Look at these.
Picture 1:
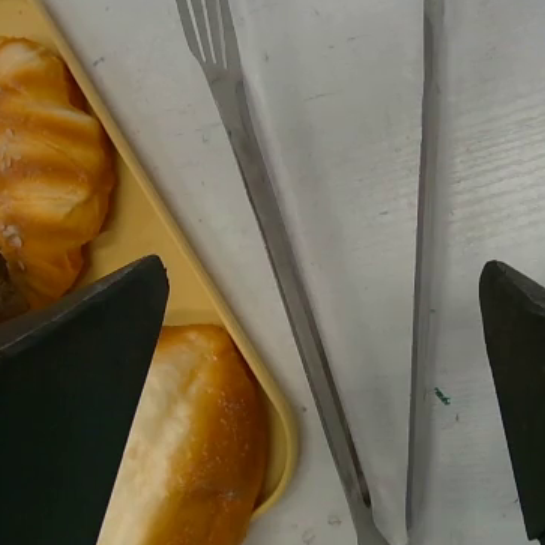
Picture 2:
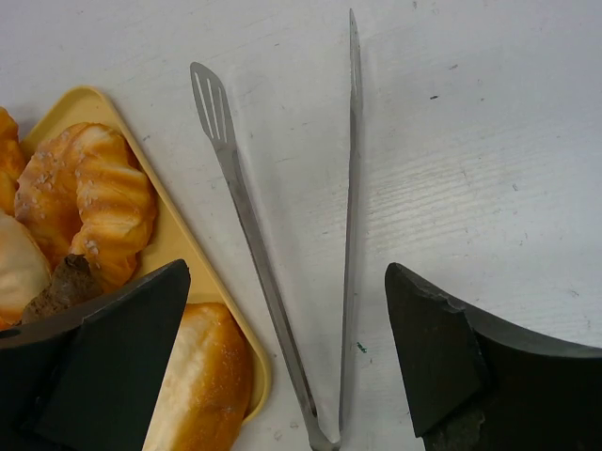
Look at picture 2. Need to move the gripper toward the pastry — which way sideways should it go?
Left
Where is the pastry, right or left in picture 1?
Left
